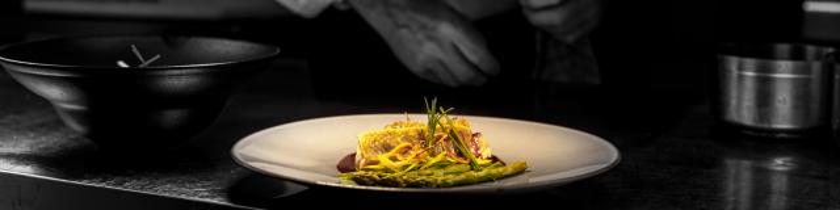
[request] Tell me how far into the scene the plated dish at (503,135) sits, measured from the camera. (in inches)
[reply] It's 52.9 in away.
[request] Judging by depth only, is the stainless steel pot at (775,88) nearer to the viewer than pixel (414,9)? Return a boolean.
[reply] true
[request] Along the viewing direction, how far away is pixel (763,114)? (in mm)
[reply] Around 1426 mm.
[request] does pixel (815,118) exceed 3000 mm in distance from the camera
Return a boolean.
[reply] false
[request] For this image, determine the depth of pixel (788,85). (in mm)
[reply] About 1409 mm.
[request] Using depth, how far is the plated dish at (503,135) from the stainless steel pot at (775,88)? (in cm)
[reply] Around 25.1 cm, point to point.
